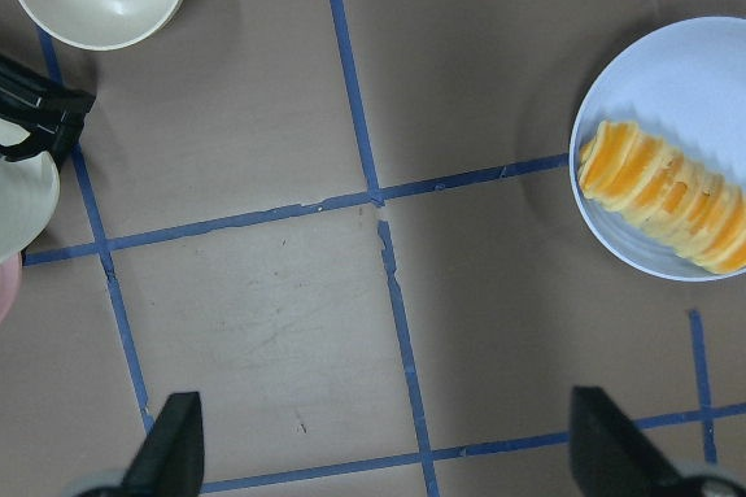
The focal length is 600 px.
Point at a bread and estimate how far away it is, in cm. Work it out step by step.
Location: (681, 204)
Opposite edges: (646, 234), (692, 160)
Span in the image = √((692 − 646)² + (234 − 160)²) = 87 px
Actual span ≈ 6.3 cm
Depth = focal length × actual span ÷ span in the image = 600 × 6.3 ÷ 87 = 43.4 cm
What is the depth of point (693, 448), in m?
0.517
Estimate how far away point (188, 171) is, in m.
0.506
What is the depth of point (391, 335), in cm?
51.8
